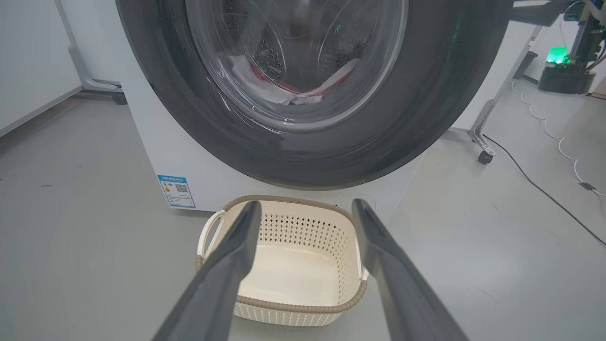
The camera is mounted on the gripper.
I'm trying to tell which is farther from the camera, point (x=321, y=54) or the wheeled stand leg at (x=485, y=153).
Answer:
It's the wheeled stand leg at (x=485, y=153).
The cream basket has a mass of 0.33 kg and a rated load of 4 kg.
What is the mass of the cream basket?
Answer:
The cream basket has a mass of 0.33 kg.
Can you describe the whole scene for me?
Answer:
A white front-loading washing machine with a dark ring around its round door stands on a smooth grey floor, with some fabric visible through the glass. A cream basket with small holes and a brown rim sits empty in front of it, between two blurry dark gripper fingers. On the right there is a dark device with a green light, along with some cables and a wheeled leg.
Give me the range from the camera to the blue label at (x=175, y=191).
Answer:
Depth: 50.8 centimetres.
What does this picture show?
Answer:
It shows an empty cream basket on a grey floor in front of a front-loading washing machine, seen from between two gripper fingers.
